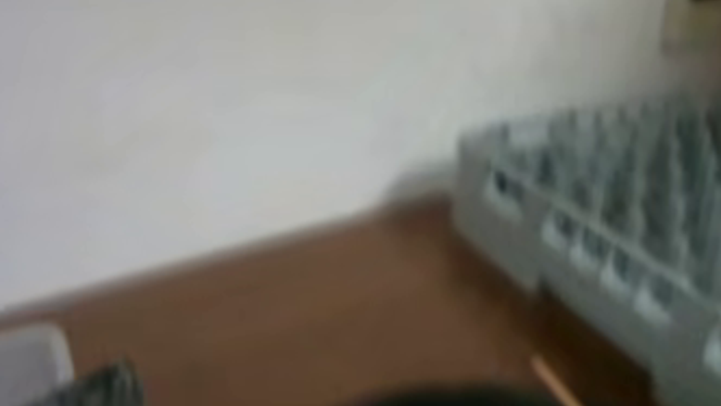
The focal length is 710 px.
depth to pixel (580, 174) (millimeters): 758
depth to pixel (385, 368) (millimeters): 586
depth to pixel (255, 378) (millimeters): 587
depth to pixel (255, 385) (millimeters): 582
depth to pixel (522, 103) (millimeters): 856
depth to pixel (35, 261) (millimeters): 680
